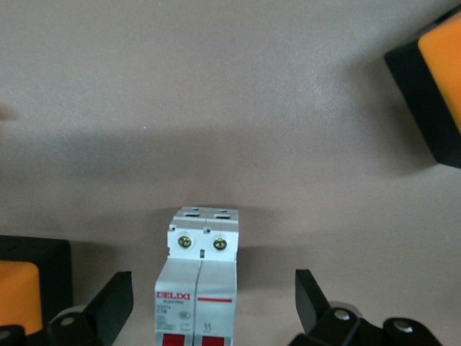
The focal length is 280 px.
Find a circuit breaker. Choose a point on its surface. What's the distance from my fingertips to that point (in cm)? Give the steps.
Where the fingertips would meet: pixel (213, 275), depth ≈ 16.4 cm
Circuit breaker: pixel (197, 289), depth ≈ 12.2 cm
Forward = object depth - fingertip depth = 12.2 - 16.4 = -4.2 cm
Right of the fingertips ≈ -0.4 cm
Down from the fingertips ≈ -0.9 cm
Straight-line distance = sqrt(forward^2 + right^2 + down^2) = sqrt((-4.2)^2 + (-0.4)^2 + (-0.9)^2) = 4.3 cm
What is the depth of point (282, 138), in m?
0.171
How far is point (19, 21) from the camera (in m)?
0.160
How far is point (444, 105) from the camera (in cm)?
13.3
